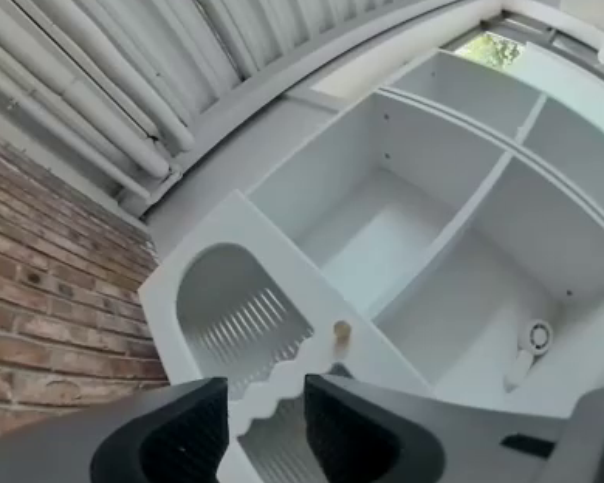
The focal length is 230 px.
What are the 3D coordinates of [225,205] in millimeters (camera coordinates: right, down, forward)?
(-145, -72, 430)

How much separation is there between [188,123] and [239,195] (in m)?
1.042

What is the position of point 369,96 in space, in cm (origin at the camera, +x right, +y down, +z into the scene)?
(16.0, -33.1, 49.9)

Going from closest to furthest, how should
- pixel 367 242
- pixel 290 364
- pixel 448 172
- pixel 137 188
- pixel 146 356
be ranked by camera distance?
1. pixel 290 364
2. pixel 146 356
3. pixel 448 172
4. pixel 367 242
5. pixel 137 188

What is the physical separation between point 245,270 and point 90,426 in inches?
13.37

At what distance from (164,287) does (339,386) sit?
41.2 centimetres

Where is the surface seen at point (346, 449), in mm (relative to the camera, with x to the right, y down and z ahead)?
(18, 71, 63)

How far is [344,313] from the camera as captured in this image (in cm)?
28.1

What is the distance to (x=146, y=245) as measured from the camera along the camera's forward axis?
0.883 metres

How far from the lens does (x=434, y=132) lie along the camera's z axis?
0.450 meters

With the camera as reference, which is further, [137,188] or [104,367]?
[137,188]

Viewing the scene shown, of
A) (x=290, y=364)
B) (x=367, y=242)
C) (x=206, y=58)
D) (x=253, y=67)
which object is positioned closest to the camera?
(x=290, y=364)

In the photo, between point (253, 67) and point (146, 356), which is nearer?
point (146, 356)

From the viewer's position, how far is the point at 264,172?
0.983m

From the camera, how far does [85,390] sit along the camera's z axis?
0.764ft

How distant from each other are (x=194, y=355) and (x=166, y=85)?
4.118 ft

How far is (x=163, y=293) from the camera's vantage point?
0.381 meters

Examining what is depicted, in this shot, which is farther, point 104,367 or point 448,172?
point 448,172

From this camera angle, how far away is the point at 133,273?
64.2 cm

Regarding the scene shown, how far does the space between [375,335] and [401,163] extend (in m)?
0.504

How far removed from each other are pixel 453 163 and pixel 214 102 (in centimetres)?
124.0

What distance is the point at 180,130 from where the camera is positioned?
0.788m

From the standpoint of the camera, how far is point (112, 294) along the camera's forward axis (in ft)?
1.550
